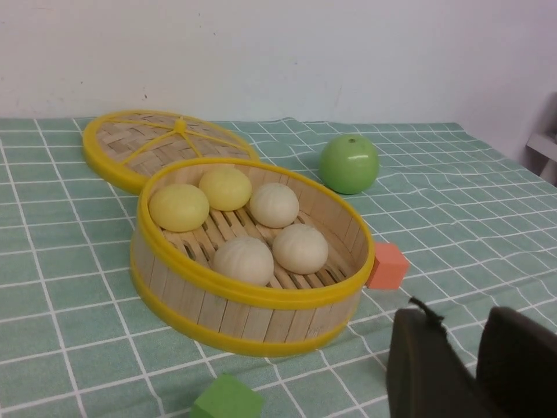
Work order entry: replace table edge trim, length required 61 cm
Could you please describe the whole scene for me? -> A round, yellow-rimmed container sits open on a green table marked with pale grid lines, with yellow and whitish rounded pieces inside and its lid resting behind it. A green rounded object, a reddish block and a green block are nearby. Dark gripper fingers reach in from the lower right, and the background is a plain light wall.
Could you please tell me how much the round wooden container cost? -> Sorry, the photo can't show that.
How distant is the basket at (250, 295) from the point at (66, 121)? Tell me briefly. -> 0.430 metres or so.
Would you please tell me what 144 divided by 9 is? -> 144 divided by 9 is 16.
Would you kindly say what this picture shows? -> It shows an open round steamer-like container holding several rounded, pale pieces on a green table with a grid of light lines.
Compare the depth of the basket at (250, 295) and the point at (379, 188). Which is farther? Tell me briefly. -> Farther: the point at (379, 188)
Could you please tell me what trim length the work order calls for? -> The work order calls for 61 cm of trim.
